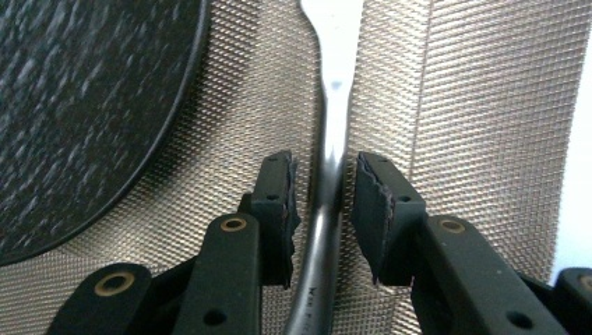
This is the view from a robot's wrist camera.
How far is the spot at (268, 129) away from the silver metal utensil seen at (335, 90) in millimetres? It's about 29 mm.
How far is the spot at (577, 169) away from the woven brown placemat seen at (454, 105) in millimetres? It's about 48 mm.
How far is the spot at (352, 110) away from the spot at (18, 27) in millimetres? It's about 123 mm.
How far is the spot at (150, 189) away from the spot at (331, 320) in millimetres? It's about 89 mm.
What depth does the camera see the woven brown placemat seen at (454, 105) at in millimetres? Somewhere near 107 mm.
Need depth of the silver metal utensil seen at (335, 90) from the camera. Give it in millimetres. Roughly 108 mm from the viewpoint.
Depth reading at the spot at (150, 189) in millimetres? About 123 mm from the camera.
